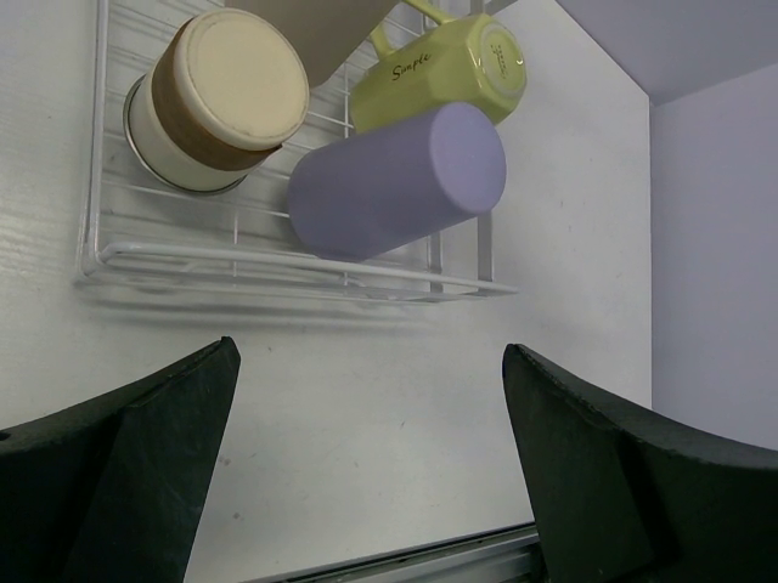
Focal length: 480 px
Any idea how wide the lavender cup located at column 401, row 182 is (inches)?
About 2.6 inches, judging by the image.

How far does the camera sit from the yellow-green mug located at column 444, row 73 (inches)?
Close to 11.6 inches.

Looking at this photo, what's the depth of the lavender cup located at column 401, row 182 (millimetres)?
Roughly 251 millimetres.

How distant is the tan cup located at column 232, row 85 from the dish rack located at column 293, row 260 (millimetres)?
Best guess: 84 millimetres.

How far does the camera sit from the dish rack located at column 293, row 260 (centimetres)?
About 21.8 centimetres.

